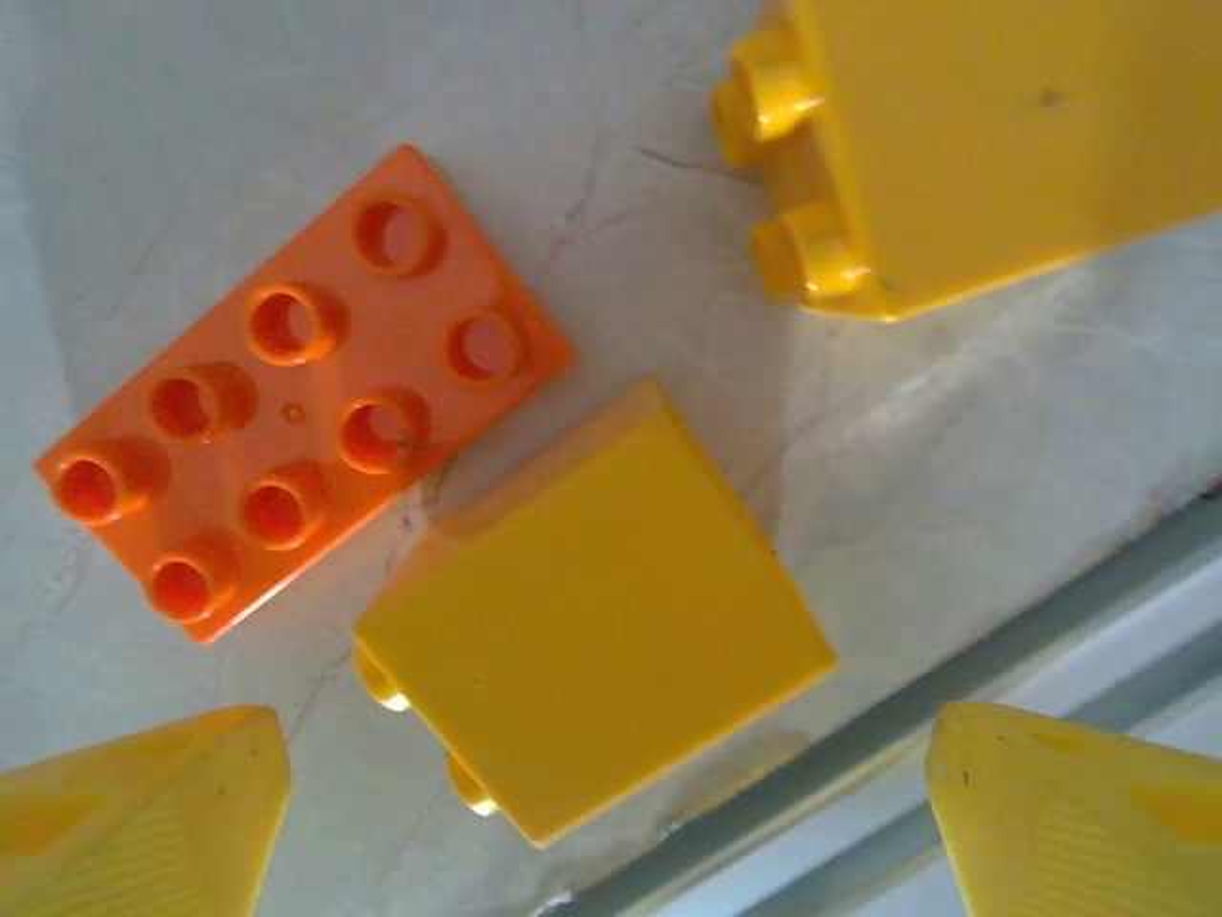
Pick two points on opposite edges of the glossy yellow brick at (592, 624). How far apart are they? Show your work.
Actual size ≈ 3.9 cm
Edges: (436, 734), (749, 516)
Size in pixels = √((749 − 436)² + (734 − 516)²) = 381 px
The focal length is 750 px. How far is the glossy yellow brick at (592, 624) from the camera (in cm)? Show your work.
Depth = focal length × actual size ÷ size in pixels = 750 × 3.9 ÷ 381 = 7.7 cm
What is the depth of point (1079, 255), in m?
0.067
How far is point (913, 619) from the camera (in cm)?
10.6
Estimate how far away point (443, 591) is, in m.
0.073
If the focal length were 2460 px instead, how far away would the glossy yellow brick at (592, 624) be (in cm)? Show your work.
Depth = focal length × actual size ÷ size in pixels = 2460 × 3.9 ÷ 381 = 25.2 cm
